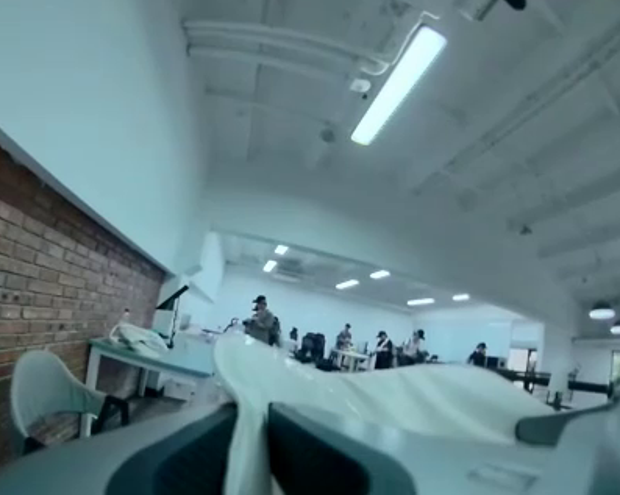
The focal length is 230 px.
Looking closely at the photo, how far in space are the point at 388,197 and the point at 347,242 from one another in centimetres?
103.5

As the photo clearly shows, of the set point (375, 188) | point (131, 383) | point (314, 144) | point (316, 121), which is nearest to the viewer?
point (131, 383)

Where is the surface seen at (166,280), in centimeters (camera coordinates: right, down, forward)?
(-159.5, 33.0, 229.0)

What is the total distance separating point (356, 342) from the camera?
579.2cm

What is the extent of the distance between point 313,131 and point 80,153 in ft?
7.92

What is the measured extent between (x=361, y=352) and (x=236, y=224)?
477.3 centimetres

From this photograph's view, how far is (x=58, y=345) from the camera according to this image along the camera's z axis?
0.67 metres

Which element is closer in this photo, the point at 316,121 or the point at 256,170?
the point at 316,121

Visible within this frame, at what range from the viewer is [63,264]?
72.1 cm

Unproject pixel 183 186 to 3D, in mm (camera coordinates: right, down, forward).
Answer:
(-1153, -618, 2013)

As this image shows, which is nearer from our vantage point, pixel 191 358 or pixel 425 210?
pixel 191 358

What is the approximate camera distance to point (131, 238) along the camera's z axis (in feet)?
3.90

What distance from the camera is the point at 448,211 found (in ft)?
12.90

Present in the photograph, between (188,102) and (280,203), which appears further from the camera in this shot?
(280,203)

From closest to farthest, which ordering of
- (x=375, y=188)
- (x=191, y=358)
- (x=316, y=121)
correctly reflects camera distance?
(x=191, y=358) → (x=316, y=121) → (x=375, y=188)

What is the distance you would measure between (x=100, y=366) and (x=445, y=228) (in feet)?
15.33

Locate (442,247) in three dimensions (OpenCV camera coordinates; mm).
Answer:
(2083, -50, 3676)

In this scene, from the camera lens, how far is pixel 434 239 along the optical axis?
11.987 ft

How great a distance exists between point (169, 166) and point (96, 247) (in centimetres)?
87.1

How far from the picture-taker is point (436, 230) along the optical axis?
371.3 cm

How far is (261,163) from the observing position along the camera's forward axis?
3.07 meters

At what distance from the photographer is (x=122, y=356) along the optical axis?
98.8 centimetres

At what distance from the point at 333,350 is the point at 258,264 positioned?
2885 millimetres
